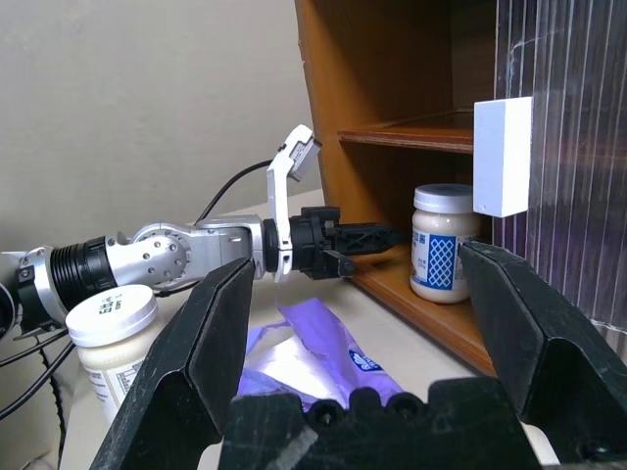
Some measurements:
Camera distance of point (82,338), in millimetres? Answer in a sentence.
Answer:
Point (82,338) appears at a camera distance of 228 millimetres.
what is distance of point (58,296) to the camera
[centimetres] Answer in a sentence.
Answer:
The distance between the lens and point (58,296) is 28.7 centimetres.
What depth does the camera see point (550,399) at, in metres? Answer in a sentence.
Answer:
In this image, the depth of point (550,399) is roughly 0.070 metres.
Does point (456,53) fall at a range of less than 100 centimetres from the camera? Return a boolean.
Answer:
true
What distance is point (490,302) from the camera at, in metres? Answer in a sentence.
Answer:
Point (490,302) lies at roughly 0.090 metres from the camera.
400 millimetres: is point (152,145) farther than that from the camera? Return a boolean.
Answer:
true
